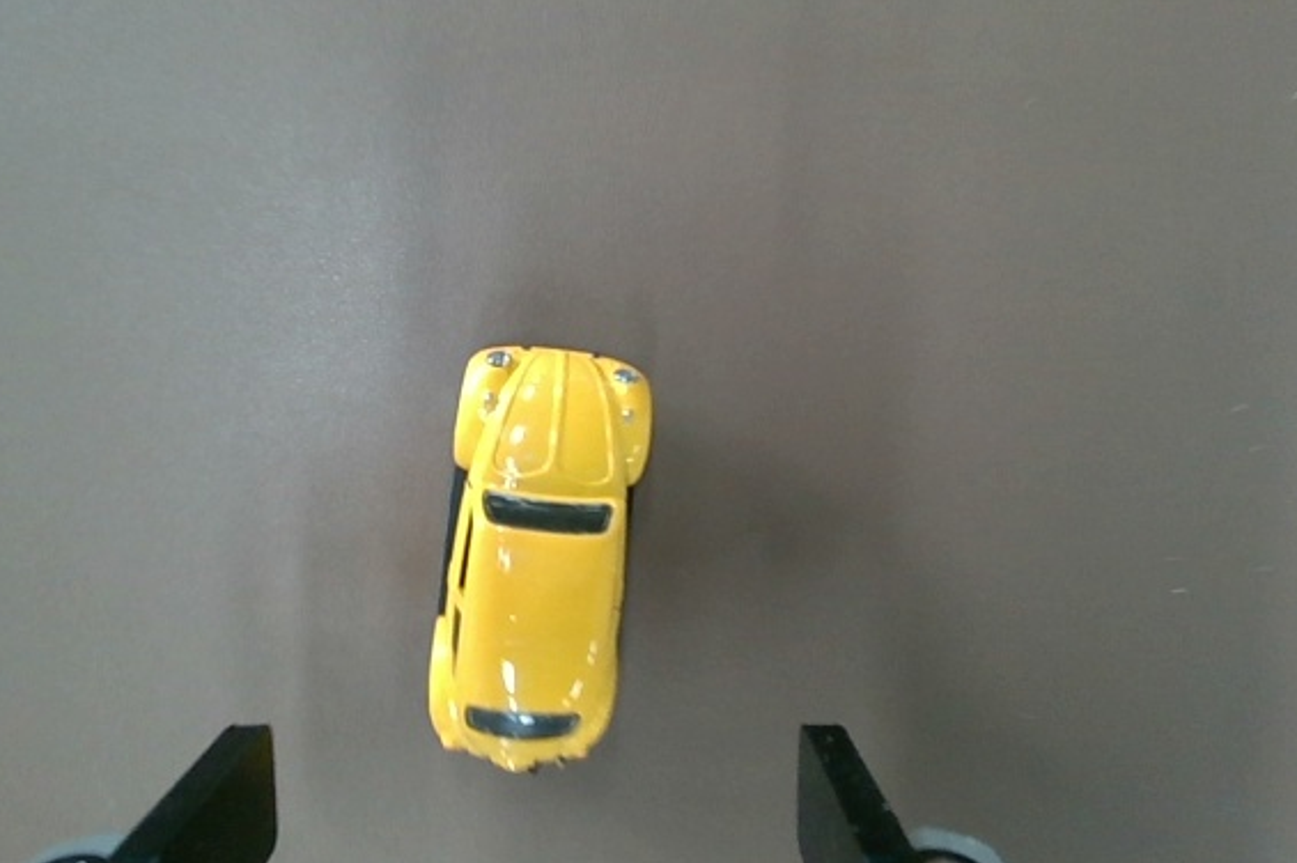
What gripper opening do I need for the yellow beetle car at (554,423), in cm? Approximately 4.2 centimetres.
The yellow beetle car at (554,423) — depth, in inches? Approximately 8.0 inches.
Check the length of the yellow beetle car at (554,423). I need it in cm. Approximately 10.0 centimetres.
